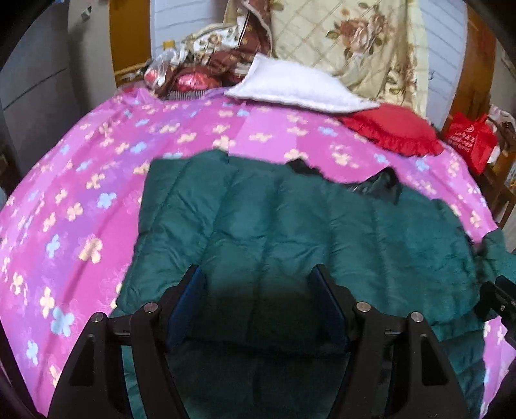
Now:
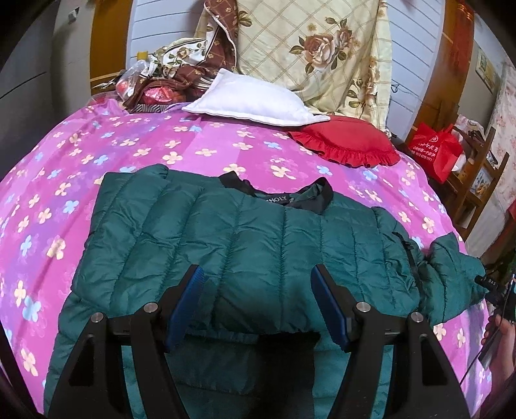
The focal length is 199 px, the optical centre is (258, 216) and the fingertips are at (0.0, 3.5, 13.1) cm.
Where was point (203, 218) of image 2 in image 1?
[291, 211]
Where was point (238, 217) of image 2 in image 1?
[326, 208]
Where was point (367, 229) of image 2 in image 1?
[437, 222]
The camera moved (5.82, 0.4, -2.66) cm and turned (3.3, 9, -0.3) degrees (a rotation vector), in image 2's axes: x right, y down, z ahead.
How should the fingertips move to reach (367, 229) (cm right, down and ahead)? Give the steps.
Match in image 1: (437, 222)
Lens distortion: too large to triangulate
Depth by eye ≈ 24.3 cm
Right of the camera ≈ 15.0 cm
Down from the camera ≈ 1.8 cm
Offset = (right, down, depth) - fingertips = (15.0, 1.8, 24.3) - (0.0, 3.5, 13.1) = (15.0, -1.7, 11.2) cm
Between the fingers? no
